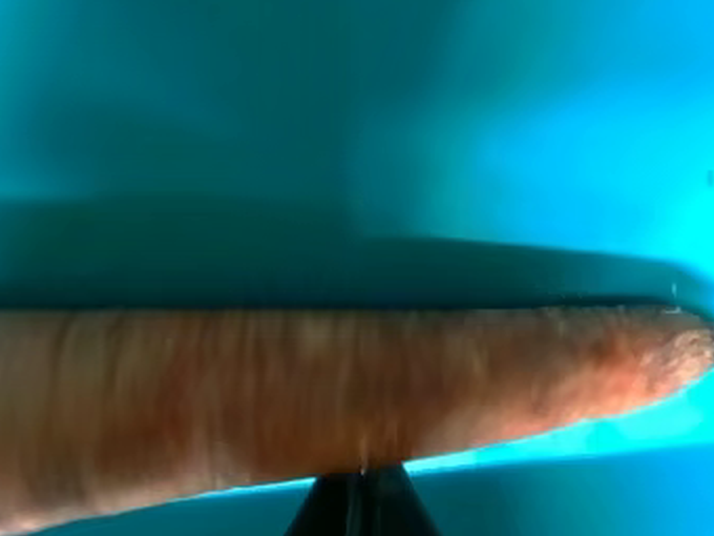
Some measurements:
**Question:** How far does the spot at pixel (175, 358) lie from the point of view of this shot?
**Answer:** Approx. 9.1 centimetres.

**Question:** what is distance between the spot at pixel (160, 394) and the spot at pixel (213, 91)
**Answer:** Approx. 4.0 centimetres.

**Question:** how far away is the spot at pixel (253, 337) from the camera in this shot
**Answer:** Approx. 9.3 centimetres.

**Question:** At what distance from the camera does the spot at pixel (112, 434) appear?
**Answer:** Approx. 8.9 centimetres.

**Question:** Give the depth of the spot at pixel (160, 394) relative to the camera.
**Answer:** Approx. 9.0 centimetres.

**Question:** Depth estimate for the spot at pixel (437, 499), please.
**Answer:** Approx. 11.5 centimetres.

